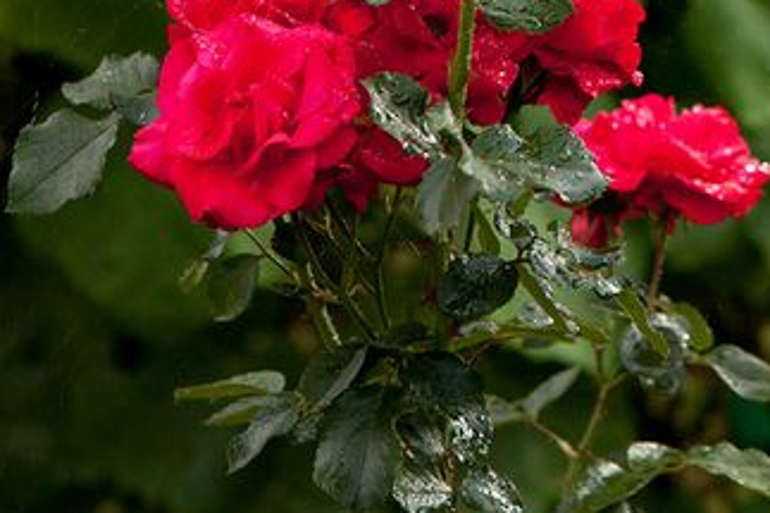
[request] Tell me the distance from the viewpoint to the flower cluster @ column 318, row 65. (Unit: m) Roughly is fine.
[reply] 1.3
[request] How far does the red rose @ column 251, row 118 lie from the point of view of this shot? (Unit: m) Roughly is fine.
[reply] 1.3
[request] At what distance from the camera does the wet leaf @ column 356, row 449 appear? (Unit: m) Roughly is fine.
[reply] 1.3
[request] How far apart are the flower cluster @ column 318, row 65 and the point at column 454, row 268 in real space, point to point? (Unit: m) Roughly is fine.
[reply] 0.1
